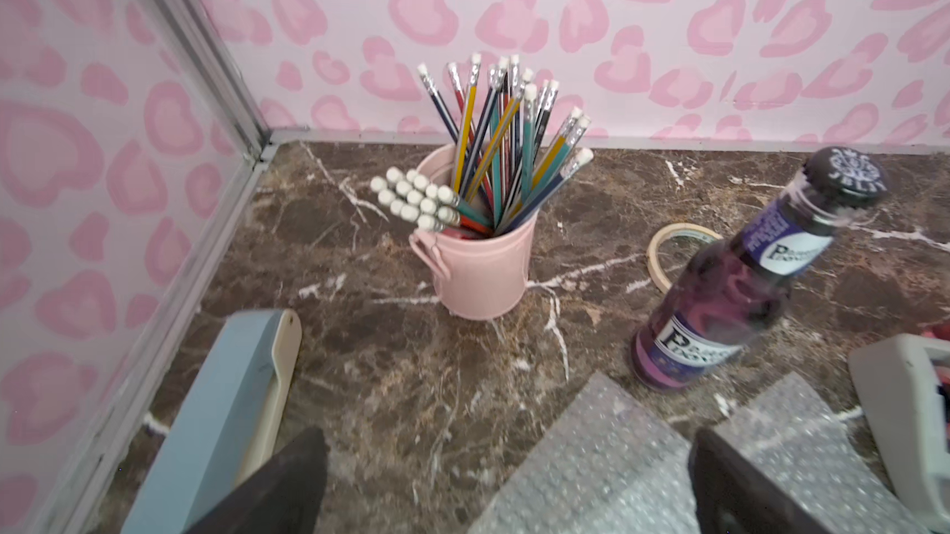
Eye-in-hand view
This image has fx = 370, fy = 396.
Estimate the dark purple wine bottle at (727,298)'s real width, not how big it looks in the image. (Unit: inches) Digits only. 1.6
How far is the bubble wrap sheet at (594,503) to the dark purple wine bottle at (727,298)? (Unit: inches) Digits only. 6.6
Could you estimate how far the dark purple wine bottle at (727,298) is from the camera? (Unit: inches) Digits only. 7.7
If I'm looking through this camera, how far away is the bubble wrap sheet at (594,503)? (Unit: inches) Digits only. 10.2
